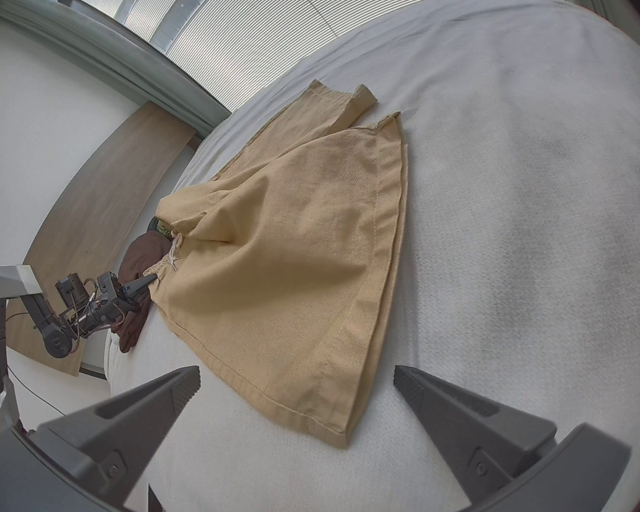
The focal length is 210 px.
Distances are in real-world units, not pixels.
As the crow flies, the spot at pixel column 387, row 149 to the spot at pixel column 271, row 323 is 0.161 m.
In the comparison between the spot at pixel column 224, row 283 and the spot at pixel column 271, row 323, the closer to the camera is the spot at pixel column 271, row 323.
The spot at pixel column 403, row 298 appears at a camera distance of 0.103 m.
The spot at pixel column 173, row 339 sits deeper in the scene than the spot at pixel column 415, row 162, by 0.090 m.
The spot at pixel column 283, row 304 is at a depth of 0.146 m.
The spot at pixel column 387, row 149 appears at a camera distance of 0.153 m.
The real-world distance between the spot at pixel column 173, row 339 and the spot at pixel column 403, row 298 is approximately 0.282 m.
